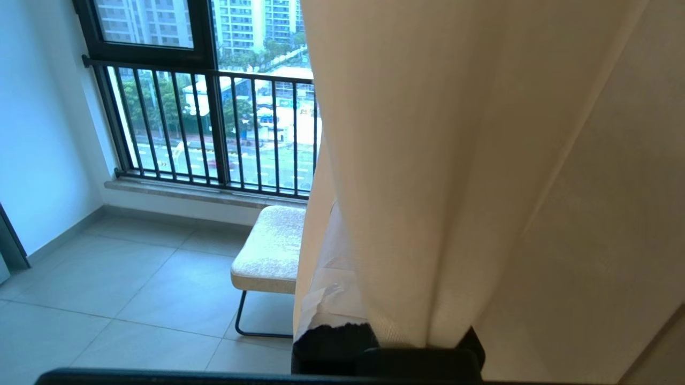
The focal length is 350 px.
> How far from the camera would you say pixel (227,311) is?
around 1.78m
> distance camera pixel (294,119)
around 2.02m
> Depth of pixel (246,269) from the viewer?
around 1.50m
> Tell me the distance from the viewpoint to pixel (245,340).
around 1.66m
> How far is pixel (281,179) from where the picture was taken?
around 2.24m
> Please estimate how far pixel (227,311) lies from pixel (281,179).
around 0.86m
